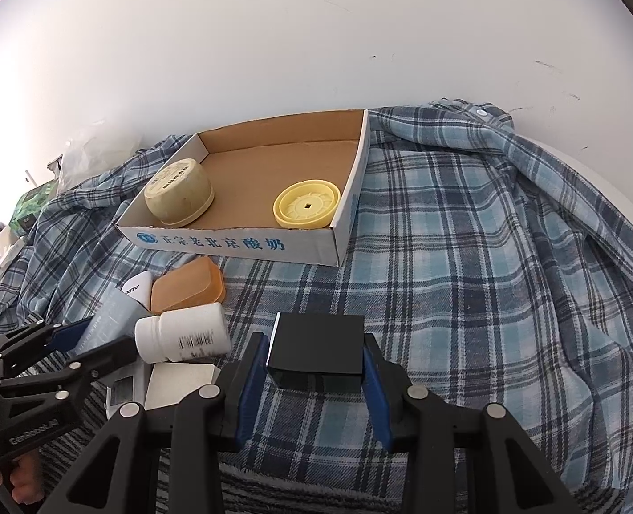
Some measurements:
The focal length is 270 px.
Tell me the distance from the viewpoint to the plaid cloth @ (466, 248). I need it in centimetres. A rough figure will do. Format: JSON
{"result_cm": 18}
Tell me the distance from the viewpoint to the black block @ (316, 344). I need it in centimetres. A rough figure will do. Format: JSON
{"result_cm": 11}
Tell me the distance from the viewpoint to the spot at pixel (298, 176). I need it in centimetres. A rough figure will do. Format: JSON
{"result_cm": 27}
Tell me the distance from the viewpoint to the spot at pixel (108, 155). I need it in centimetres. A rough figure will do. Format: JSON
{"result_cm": 37}
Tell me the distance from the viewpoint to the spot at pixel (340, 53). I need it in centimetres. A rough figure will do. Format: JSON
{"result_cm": 29}
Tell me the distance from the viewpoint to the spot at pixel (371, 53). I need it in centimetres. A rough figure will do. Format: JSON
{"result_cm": 28}
